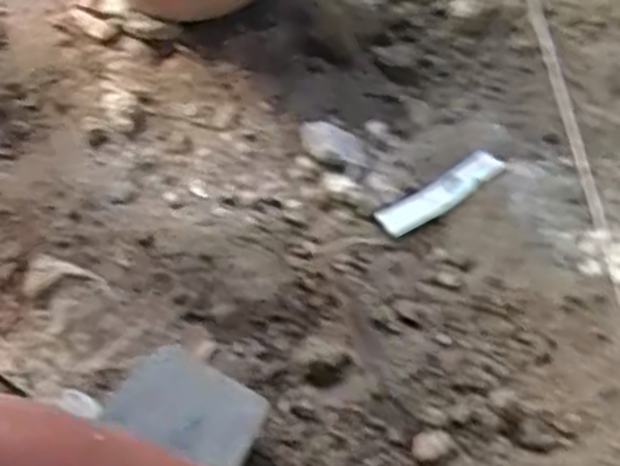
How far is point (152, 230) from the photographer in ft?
2.24

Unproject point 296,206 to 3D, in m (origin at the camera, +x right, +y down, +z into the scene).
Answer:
(-0.012, -0.022, 0.719)

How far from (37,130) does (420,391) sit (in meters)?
0.40

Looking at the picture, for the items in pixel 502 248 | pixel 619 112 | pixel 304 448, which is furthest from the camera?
pixel 619 112

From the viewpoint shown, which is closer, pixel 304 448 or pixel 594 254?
pixel 304 448

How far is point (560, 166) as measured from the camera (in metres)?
0.76

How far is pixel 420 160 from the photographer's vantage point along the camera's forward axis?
2.489 feet

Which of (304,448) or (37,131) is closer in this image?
(304,448)

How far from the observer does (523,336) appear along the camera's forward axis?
68.2 cm

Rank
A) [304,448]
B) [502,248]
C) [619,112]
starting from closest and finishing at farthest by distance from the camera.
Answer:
[304,448], [502,248], [619,112]

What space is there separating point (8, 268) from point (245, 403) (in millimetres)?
224

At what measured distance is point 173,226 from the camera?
688 mm

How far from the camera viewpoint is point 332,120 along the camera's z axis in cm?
76.2

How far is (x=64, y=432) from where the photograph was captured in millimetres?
314

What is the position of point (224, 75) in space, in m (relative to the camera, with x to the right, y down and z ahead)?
(-0.080, -0.147, 0.799)

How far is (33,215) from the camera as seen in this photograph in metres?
0.69

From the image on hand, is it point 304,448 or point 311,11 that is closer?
point 304,448

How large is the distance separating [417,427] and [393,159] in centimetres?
23.5

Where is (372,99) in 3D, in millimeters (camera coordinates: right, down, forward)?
(56, -123, 797)

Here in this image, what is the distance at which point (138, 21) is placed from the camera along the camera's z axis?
824 millimetres

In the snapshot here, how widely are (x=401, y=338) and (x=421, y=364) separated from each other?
2.4cm

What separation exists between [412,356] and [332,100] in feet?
0.79

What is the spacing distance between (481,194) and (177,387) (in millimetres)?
301
